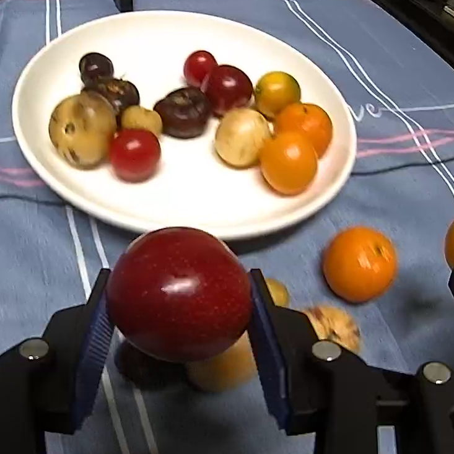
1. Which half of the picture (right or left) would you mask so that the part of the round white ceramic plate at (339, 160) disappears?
right
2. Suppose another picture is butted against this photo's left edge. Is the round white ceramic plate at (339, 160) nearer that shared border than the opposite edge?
no
